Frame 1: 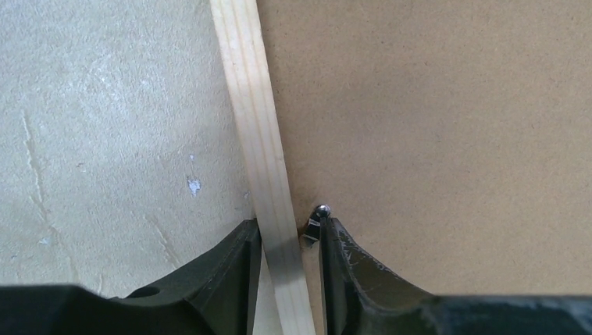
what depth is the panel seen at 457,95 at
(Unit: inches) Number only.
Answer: 5
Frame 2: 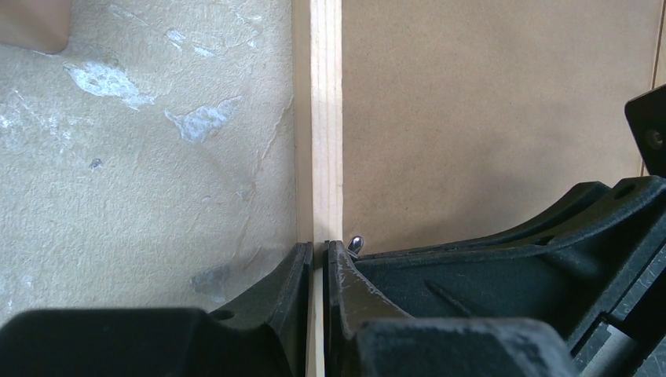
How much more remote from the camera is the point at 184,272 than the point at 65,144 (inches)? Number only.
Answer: 1
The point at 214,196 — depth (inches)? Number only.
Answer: 6
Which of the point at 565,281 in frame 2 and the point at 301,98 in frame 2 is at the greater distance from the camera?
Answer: point at 301,98 in frame 2
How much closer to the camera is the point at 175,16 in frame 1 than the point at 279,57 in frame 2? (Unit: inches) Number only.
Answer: 1
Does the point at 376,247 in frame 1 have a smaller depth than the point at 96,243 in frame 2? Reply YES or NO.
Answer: NO
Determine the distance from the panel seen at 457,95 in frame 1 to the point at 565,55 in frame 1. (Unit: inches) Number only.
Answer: 2
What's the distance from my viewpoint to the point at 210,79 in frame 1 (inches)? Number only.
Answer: 5
